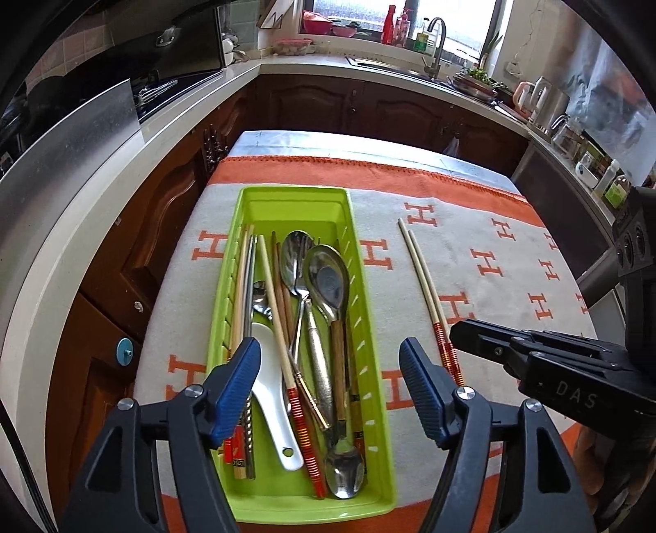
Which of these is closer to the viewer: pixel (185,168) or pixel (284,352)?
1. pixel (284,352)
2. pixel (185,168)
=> 1
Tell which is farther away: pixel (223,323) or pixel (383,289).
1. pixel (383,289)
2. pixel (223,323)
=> 1
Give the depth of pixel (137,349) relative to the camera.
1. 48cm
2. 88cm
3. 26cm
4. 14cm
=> 3
